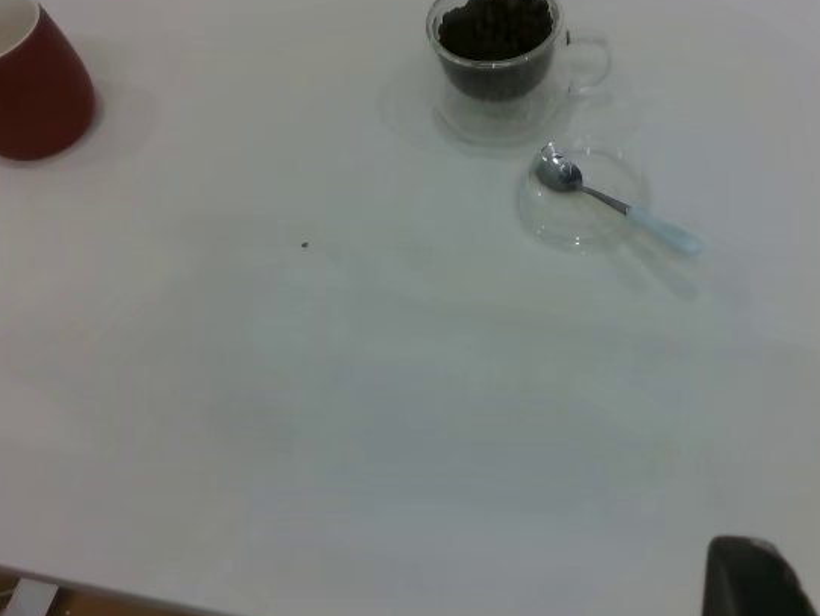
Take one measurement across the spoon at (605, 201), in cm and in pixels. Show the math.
Actual size ≈ 11.7 cm
Edge pixels: (537, 158), (686, 254)
Apparent size = √((686 − 537)² + (254 − 158)²) = 177 px
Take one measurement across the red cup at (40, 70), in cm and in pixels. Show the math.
Actual size ≈ 10.0 cm
Edge pixels: (40, 8), (40, 157)
Apparent size = 157 − 8 = 149 px
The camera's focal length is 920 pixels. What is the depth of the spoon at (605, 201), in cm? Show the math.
Depth = focal length × actual size / apparent size = 920 × 11.7 / 177 = 60.8 cm
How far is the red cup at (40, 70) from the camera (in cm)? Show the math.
Depth = focal length × actual size / apparent size = 920 × 10.0 / 149 = 61.7 cm
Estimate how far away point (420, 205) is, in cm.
60.2
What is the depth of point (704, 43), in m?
0.657
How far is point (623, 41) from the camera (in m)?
0.664
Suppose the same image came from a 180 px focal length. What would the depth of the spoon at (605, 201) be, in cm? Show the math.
Depth = focal length × actual size / apparent size = 180 × 11.7 / 177 = 11.9 cm
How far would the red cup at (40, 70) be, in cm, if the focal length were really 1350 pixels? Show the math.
Depth = focal length × actual size / apparent size = 1350 × 10.0 / 149 = 90.6 cm
